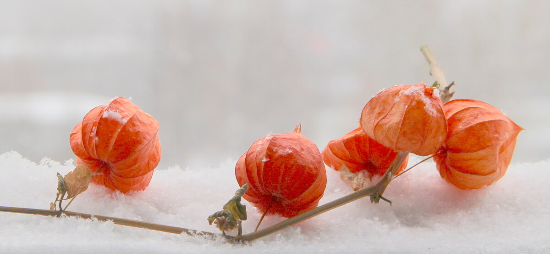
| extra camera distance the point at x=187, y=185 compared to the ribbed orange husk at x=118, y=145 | 56mm. |
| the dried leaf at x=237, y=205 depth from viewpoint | 269mm. |
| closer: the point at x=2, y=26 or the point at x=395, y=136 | The point at x=395, y=136. |
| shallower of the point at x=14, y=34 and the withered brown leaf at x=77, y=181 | The withered brown leaf at x=77, y=181. |
